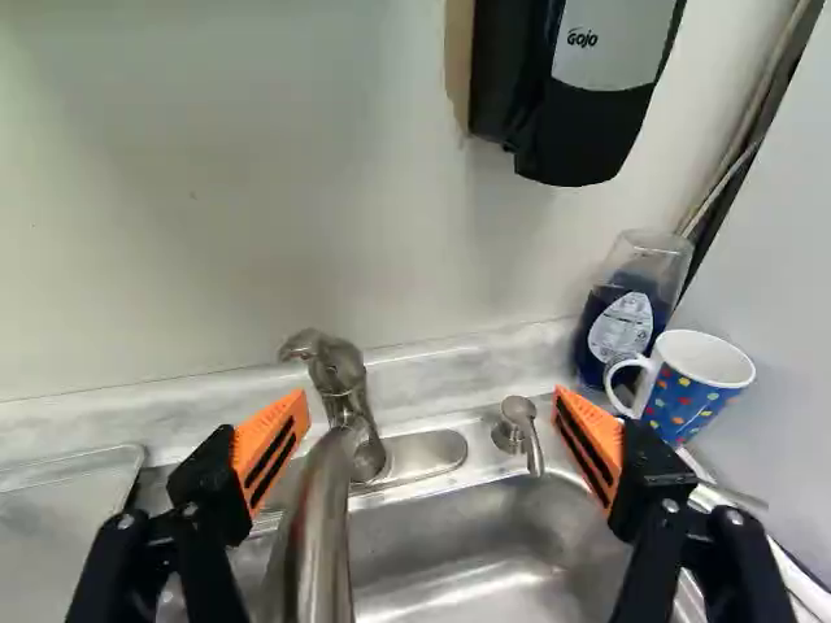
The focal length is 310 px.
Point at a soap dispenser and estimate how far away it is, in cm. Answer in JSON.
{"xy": [577, 97], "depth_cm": 19.8}
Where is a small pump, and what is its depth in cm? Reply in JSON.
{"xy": [520, 428], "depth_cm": 37.5}
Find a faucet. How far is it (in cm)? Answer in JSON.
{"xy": [320, 519], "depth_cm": 15.0}
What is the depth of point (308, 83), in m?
0.239
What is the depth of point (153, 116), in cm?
22.8
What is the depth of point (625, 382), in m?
0.400
